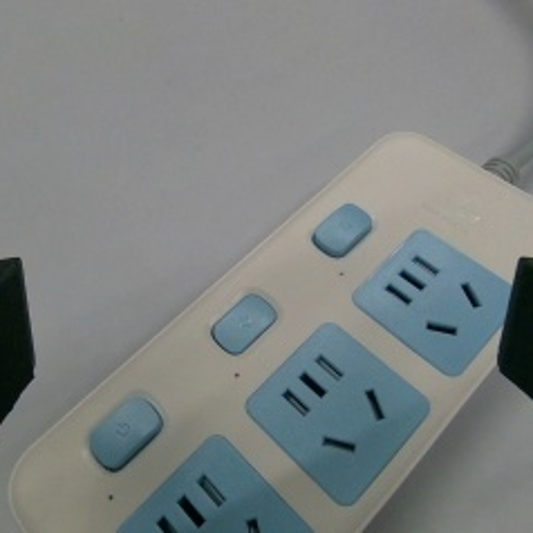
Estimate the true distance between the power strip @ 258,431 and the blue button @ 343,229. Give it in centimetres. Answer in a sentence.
Going straight from the power strip @ 258,431 to the blue button @ 343,229 covers 6.3 centimetres.
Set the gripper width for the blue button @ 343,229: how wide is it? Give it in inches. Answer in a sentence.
Edge to edge, the blue button @ 343,229 spans 0.4 inches.
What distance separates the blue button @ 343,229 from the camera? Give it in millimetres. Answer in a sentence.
The estimated depth of the blue button @ 343,229 from the camera is 144 millimetres.
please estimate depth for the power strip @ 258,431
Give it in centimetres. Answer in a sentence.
The distance from the camera to the power strip @ 258,431 is 12.0 centimetres.
